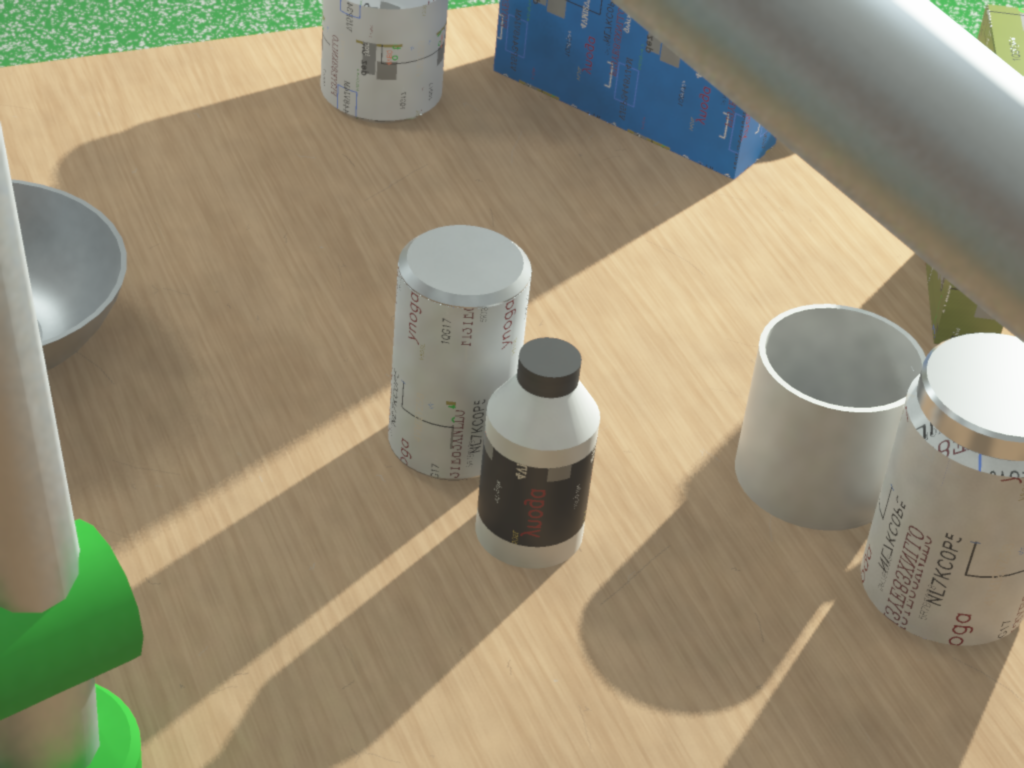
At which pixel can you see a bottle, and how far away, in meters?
(537,459), 0.968 meters

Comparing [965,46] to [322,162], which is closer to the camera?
[965,46]

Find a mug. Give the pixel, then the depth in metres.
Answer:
[816, 440], 1.017 metres

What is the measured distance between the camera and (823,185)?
1301 mm

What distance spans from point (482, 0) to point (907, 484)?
2267 mm

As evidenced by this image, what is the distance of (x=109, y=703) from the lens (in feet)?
2.89

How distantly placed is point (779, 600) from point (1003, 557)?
0.12 metres

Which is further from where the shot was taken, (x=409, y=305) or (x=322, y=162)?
(x=322, y=162)

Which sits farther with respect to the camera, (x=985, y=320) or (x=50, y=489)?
(x=985, y=320)

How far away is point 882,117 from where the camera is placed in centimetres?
47.0

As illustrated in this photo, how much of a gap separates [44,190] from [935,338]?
20.31 inches

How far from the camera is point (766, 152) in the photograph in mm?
1323

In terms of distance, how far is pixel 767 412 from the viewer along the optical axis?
40.59 inches

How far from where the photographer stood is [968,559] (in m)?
0.95

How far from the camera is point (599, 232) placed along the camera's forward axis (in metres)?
1.24

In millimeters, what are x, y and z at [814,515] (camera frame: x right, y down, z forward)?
(156, 68, 1048)

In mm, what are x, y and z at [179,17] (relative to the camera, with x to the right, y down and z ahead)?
(-492, -542, 3006)

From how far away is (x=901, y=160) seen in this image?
471mm

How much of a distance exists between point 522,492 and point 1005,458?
228 millimetres
